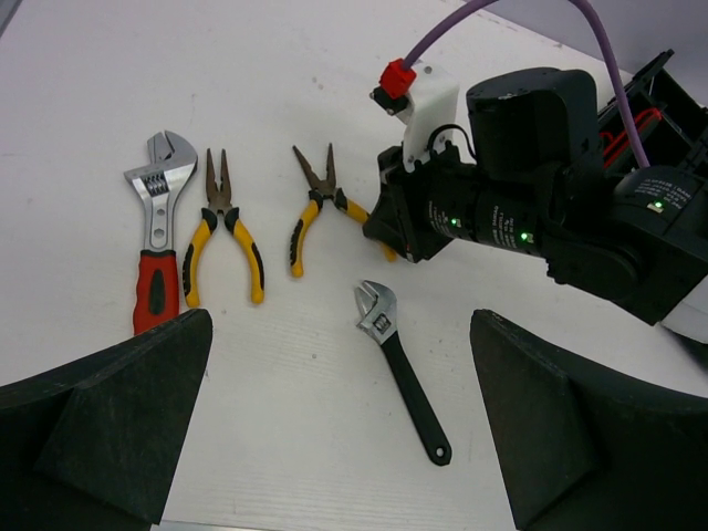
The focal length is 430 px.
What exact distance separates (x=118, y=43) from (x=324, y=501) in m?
0.490

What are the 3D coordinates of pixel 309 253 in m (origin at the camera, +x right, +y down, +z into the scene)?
(-0.048, -0.018, 0.433)

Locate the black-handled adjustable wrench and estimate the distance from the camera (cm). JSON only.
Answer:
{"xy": [404, 371], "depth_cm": 41.7}

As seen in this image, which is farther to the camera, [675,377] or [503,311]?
[675,377]

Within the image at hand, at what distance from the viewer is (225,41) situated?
18.83 inches

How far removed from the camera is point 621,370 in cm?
50.8

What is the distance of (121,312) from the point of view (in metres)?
0.366

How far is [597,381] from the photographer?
0.083m

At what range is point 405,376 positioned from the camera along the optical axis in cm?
41.6

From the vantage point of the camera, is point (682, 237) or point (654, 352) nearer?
point (682, 237)

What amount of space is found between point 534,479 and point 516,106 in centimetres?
20.2

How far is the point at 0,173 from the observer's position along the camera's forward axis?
37.1cm

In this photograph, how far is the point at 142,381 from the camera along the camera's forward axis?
0.103m

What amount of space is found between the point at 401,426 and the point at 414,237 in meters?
0.183

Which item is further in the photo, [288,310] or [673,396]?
[288,310]

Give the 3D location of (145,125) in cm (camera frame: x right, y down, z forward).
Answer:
(-20.8, -14.4, 42.2)

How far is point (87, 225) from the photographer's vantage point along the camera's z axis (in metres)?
0.379

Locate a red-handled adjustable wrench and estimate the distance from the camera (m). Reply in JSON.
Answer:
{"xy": [155, 243], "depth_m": 0.384}

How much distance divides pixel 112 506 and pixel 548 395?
0.311ft
